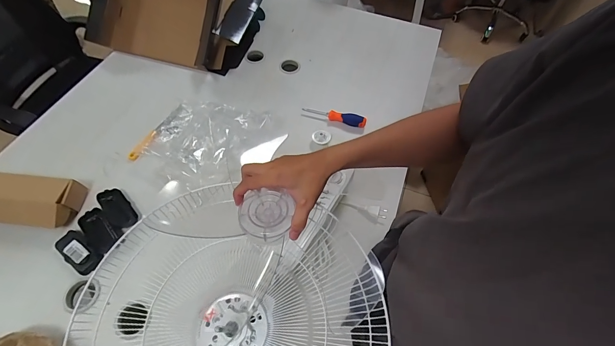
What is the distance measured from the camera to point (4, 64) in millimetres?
1488

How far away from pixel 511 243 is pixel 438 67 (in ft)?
4.68

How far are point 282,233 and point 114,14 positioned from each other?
3.134ft

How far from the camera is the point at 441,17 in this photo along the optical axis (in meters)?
2.27

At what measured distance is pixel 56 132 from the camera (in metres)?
0.84

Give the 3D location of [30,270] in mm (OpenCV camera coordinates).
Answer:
(-580, 203, 646)

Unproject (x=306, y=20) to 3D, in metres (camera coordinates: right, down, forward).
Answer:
(-0.004, -0.532, 1.076)

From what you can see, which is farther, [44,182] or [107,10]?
[107,10]

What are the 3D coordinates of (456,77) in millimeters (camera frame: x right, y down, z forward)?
(732, -471, 1520)

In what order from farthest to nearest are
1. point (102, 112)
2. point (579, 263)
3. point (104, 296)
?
point (102, 112), point (104, 296), point (579, 263)

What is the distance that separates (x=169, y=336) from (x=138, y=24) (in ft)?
3.09

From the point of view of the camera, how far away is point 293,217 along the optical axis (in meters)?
0.45

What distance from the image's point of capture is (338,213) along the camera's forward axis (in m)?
0.73

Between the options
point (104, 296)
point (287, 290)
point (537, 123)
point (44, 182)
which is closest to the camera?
point (537, 123)

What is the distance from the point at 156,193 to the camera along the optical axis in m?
0.75

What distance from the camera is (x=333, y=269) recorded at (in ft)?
2.04

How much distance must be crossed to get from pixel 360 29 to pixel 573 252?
109.1 centimetres

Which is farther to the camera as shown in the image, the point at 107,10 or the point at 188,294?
the point at 107,10

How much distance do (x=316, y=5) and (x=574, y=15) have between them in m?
1.77

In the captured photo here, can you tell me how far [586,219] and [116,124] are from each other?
1027mm

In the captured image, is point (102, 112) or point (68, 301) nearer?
point (68, 301)

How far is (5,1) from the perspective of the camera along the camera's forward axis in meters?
1.38

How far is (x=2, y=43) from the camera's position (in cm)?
145.6
